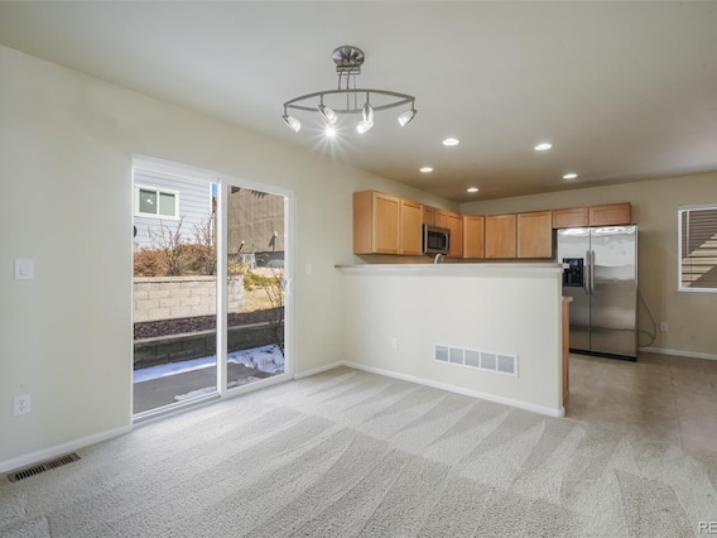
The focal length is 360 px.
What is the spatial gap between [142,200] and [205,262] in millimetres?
1051

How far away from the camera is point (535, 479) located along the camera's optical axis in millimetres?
2035

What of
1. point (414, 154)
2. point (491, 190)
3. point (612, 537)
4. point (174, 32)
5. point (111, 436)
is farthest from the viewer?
point (491, 190)

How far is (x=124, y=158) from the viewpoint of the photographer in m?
2.74

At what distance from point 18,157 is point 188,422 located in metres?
2.12

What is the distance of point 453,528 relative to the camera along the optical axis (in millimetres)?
1682

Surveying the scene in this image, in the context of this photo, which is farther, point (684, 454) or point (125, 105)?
point (125, 105)

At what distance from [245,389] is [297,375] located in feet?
1.96

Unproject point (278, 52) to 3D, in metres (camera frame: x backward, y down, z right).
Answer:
(-2.20, -1.30, -0.48)

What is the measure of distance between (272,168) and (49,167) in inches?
68.8

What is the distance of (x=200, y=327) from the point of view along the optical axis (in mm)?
5199

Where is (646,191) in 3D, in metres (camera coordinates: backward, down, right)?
(-5.02, -1.12, 4.19)

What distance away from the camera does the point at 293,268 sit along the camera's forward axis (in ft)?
12.9

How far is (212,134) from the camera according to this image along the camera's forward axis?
3262 millimetres

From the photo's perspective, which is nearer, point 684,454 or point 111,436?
point 684,454

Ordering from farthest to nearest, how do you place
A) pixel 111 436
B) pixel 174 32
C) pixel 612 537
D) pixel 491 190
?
pixel 491 190 > pixel 111 436 > pixel 174 32 > pixel 612 537

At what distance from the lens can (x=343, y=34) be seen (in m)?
2.01

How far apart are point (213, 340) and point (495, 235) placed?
476 cm

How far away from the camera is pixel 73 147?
2.53m

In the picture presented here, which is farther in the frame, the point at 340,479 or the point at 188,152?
the point at 188,152

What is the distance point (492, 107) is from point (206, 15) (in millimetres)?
2097

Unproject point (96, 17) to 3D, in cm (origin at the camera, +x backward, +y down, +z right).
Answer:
(-195, -131, -136)

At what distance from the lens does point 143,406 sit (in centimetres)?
335
